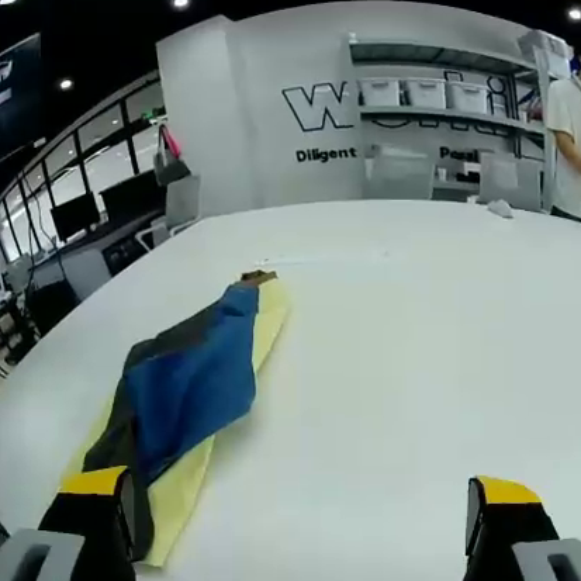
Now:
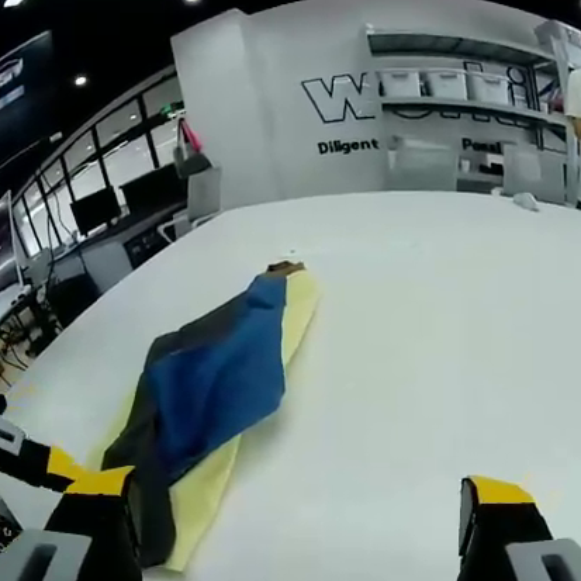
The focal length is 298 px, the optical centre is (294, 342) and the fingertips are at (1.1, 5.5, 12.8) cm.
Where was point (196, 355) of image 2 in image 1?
[172, 361]
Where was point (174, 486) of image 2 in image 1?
[152, 486]
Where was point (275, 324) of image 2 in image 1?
[246, 331]
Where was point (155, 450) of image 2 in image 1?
[134, 452]
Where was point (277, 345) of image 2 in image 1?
[249, 351]
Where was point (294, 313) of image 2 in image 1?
[266, 320]
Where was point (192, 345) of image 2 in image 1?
[168, 351]
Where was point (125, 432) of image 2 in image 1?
[105, 435]
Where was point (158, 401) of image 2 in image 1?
[136, 405]
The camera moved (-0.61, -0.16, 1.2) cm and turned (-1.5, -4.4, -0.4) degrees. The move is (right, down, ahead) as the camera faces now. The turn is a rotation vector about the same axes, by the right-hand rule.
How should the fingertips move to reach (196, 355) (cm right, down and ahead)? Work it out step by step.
In image 1: (172, 361)
Lens distortion: small
Without the rotation = (172, 361) rotated by (1.5, 4.4, 0.4) degrees = (198, 352)
Disparity in y = 352 - 355 = -3 px, too small to triangulate
Estimated depth: about 25.9 cm
Right of the camera: about -8.9 cm
Down from the camera: about 1.1 cm
From the fingertips = (right, down, depth) - fingertips = (-8.9, 1.1, 25.9) - (1.1, 5.5, 12.8) = (-10.0, -4.4, 13.1) cm
Is that point where the fingertips would close? no
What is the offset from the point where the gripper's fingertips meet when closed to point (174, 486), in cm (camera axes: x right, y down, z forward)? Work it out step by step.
In image 1: (152, 486)
Lens distortion: too large to triangulate
Estimated depth: about 20.1 cm
Right of the camera: about -9.5 cm
Down from the camera: about 11.3 cm
From the fingertips = (right, down, depth) - fingertips = (-9.5, 11.3, 20.1) - (1.1, 5.5, 12.8) = (-10.6, 5.8, 7.3) cm
Is that point where the fingertips would close? no
